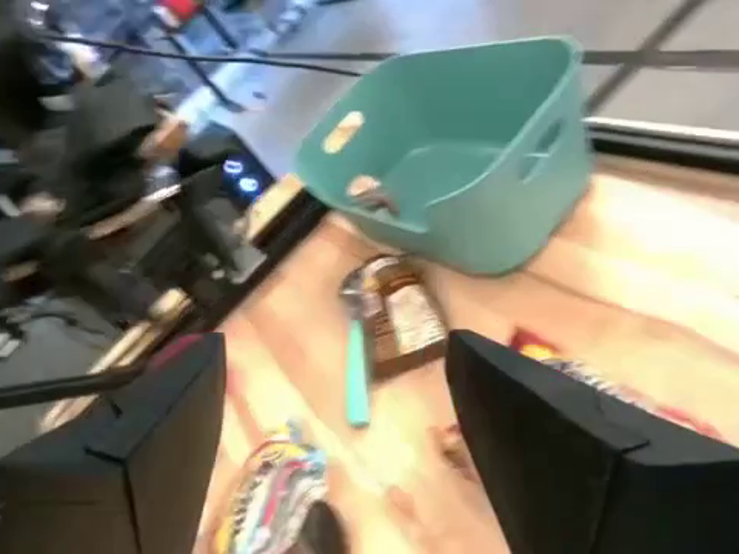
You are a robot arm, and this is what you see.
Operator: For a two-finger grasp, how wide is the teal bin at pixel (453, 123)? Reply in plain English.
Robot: Approximately 27.8cm.
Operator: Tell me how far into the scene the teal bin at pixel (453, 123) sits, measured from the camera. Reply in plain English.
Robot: I'd say 59.5cm.
